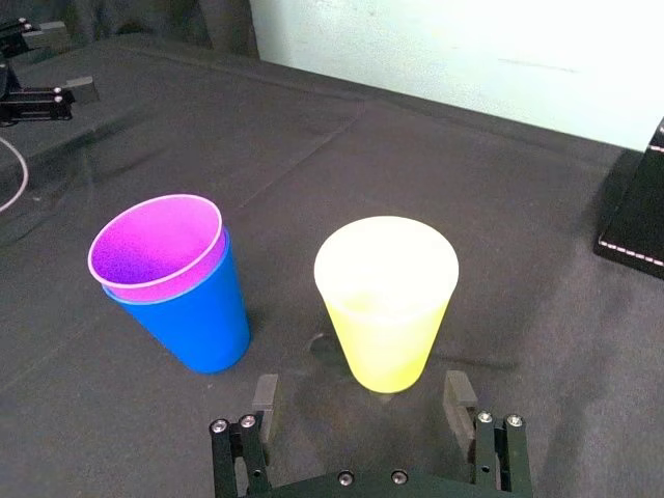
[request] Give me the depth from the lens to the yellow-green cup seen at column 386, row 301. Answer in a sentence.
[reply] The yellow-green cup seen at column 386, row 301 sits about 231 mm away.
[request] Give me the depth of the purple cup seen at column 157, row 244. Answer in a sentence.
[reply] The purple cup seen at column 157, row 244 sits about 223 mm away.
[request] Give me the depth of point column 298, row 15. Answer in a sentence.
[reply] Point column 298, row 15 sits about 848 mm away.
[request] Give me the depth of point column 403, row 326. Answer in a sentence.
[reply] Point column 403, row 326 sits about 163 mm away.
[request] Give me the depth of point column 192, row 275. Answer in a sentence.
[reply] Point column 192, row 275 sits about 182 mm away.
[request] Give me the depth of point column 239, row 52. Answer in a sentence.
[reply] Point column 239, row 52 sits about 747 mm away.
